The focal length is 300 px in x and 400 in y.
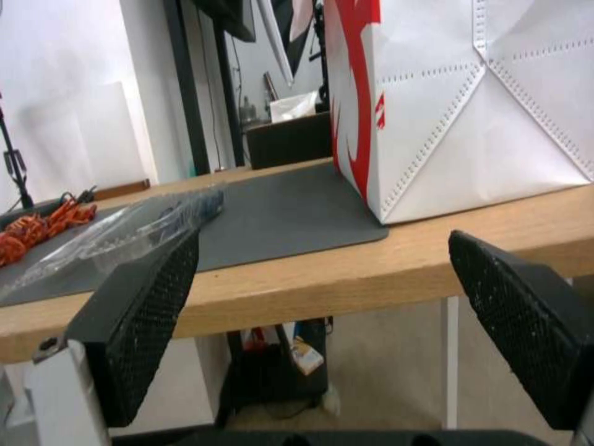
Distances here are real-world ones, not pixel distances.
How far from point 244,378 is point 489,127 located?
4.033 ft

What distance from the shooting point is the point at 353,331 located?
4.919 feet

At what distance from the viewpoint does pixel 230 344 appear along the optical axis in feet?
4.283

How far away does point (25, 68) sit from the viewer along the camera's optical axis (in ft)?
2.800

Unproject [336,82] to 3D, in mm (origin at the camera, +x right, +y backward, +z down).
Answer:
(52, -418, -153)

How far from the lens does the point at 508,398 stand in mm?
1055

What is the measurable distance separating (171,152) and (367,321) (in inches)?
43.27

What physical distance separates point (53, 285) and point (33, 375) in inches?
13.11

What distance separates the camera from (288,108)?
786 mm

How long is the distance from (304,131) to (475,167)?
50.0cm

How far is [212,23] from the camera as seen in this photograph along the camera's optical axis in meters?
1.356

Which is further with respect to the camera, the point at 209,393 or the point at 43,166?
the point at 209,393

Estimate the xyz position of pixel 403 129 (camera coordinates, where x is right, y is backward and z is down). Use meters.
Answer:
(0.090, -0.259, -0.064)

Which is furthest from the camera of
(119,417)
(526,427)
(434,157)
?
(526,427)

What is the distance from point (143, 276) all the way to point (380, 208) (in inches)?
8.87

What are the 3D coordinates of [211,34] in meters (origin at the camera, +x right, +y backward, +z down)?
(-0.398, -1.347, -0.659)

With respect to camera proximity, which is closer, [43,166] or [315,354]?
[43,166]

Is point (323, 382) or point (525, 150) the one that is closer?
point (525, 150)

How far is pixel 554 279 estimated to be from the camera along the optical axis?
0.277 ft

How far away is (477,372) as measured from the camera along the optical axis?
1.167 m

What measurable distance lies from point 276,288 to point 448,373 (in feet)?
2.927

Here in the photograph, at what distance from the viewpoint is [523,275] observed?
8.6 centimetres

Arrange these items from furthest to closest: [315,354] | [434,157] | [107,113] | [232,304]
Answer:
[315,354]
[107,113]
[434,157]
[232,304]
